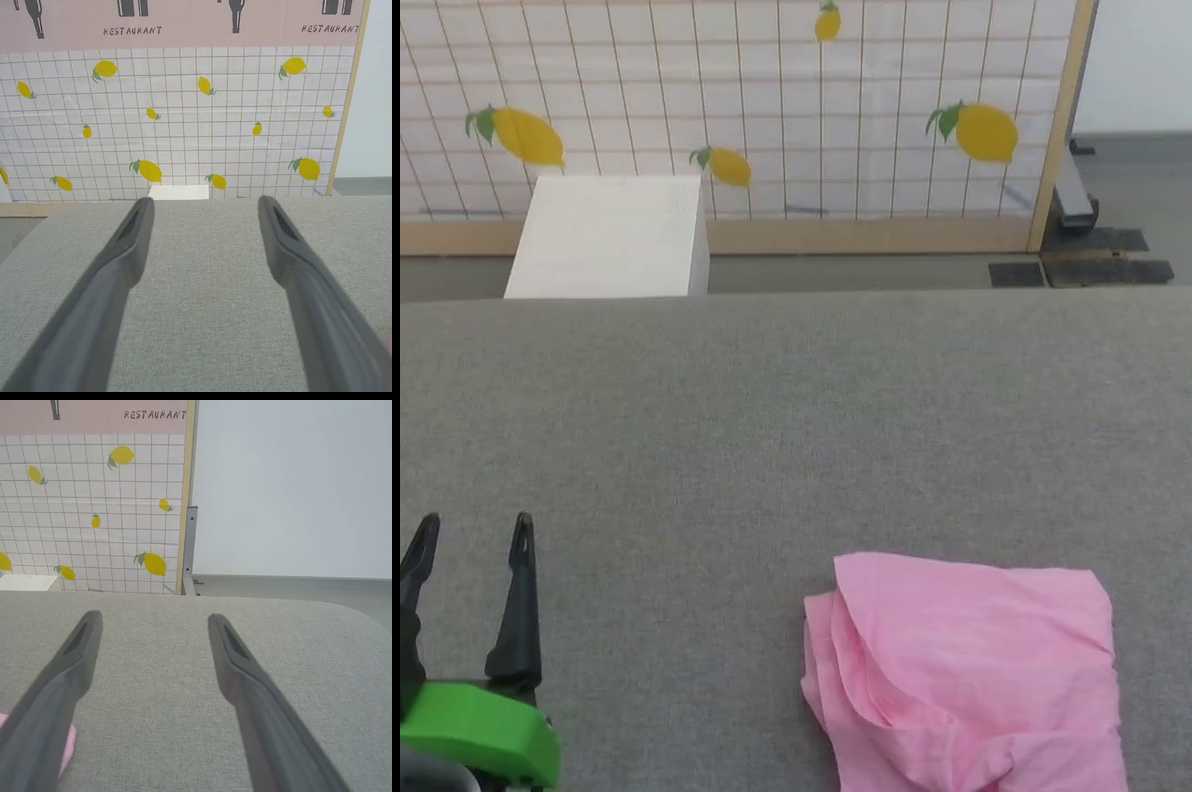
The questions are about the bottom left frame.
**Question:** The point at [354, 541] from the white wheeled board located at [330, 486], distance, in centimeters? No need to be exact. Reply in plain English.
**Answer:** The point at [354, 541] and the white wheeled board located at [330, 486] sit about 23 cm from each other.

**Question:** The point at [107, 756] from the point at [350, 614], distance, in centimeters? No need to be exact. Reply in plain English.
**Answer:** The point at [107, 756] and the point at [350, 614] sit about 42 cm from each other.

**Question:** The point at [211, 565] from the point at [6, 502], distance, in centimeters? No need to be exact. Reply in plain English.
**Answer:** The point at [211, 565] and the point at [6, 502] sit about 73 cm from each other.

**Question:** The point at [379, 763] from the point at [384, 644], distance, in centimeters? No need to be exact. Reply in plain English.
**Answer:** The point at [379, 763] and the point at [384, 644] sit about 20 cm from each other.

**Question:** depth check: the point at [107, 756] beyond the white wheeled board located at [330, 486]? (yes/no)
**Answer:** no

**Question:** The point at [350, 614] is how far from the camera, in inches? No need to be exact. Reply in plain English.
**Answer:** The depth of the point at [350, 614] is 19 in.

